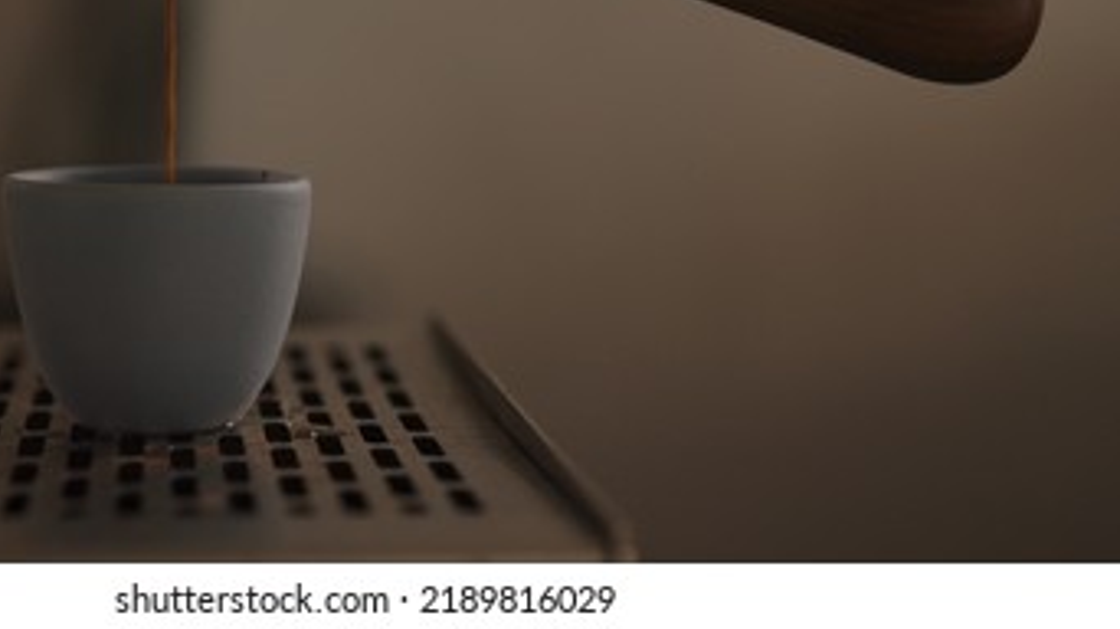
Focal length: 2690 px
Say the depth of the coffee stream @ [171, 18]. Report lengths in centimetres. 58.3
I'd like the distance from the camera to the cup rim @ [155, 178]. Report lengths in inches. 22.8
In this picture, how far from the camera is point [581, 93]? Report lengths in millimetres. 671
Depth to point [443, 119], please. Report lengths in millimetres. 672
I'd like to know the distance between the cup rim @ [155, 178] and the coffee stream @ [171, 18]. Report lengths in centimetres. 3.5
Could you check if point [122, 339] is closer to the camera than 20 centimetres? No.
